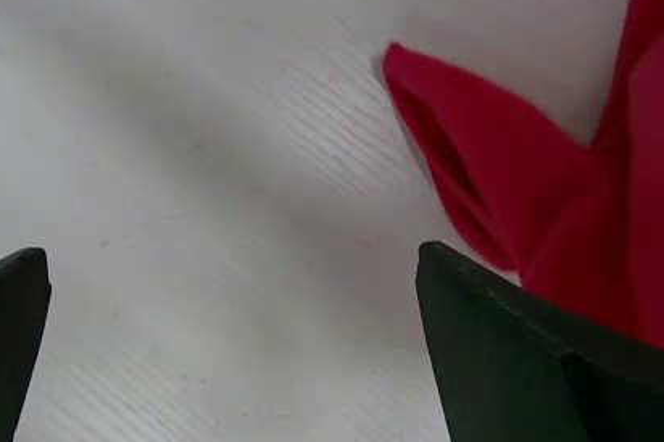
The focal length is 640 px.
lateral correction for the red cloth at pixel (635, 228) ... Right by 179 mm
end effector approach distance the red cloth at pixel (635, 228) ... 84 mm
